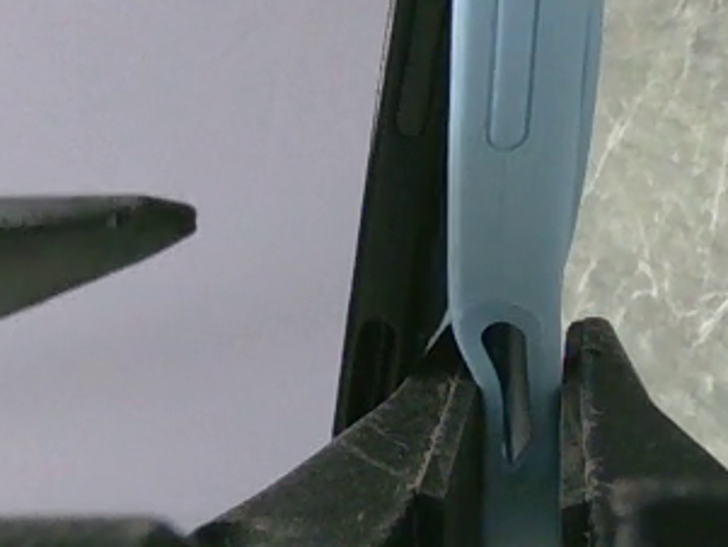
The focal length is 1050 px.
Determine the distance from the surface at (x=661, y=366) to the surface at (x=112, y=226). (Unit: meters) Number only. 0.382
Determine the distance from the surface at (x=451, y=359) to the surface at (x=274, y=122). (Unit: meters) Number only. 0.630
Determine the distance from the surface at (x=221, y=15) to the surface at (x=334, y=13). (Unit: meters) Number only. 0.072
